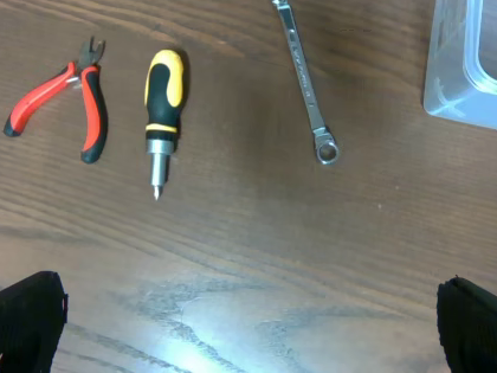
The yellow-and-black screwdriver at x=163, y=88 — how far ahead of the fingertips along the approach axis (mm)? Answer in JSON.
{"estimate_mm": 226}

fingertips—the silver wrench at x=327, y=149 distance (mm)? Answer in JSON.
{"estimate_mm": 237}

